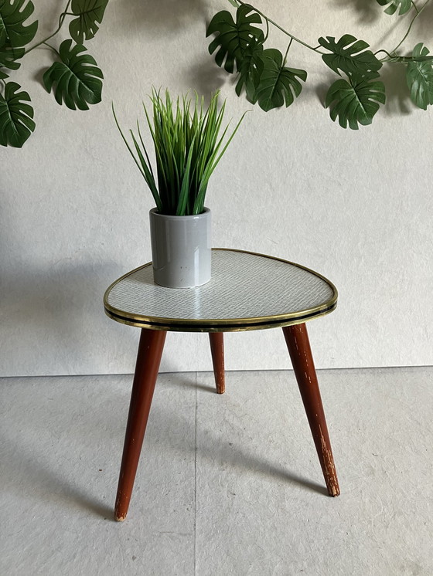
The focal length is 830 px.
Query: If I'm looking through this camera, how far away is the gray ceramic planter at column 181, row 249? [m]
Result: ~1.306 m.
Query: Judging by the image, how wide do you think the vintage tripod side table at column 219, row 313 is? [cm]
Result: ~34.5 cm.
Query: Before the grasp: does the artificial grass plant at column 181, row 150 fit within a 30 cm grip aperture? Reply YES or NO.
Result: YES.
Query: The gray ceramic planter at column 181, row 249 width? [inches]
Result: ~3.7 in.
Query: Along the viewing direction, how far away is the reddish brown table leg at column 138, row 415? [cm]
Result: ~128.1 cm.
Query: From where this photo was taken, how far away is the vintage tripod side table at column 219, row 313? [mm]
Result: ~1229 mm.
